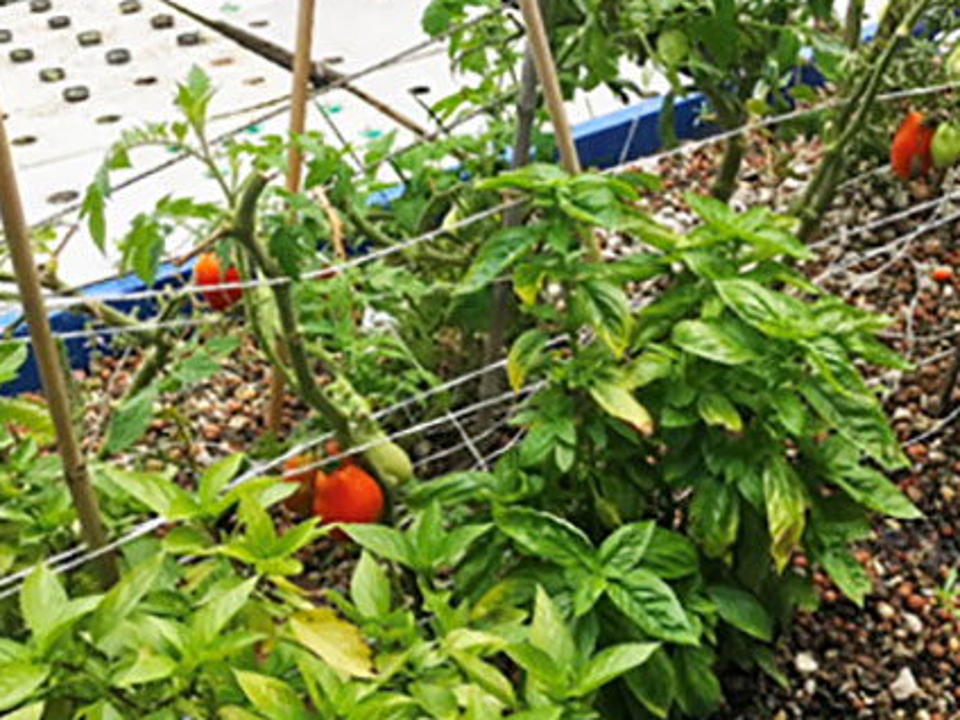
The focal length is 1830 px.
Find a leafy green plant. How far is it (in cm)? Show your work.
Location: (673, 433)
Edge pixels: (623, 175), (714, 705)
Size in pixels = sqrt((714 - 623)**2 + (705 - 175)**2) = 538 px
True size ~ 30.1 cm
Distance from the camera = focal length * true size / size in pixels = 1830 * 30.1 / 538 = 102.4 cm
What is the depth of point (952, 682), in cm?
113.4
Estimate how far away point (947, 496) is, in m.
1.266
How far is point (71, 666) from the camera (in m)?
0.875
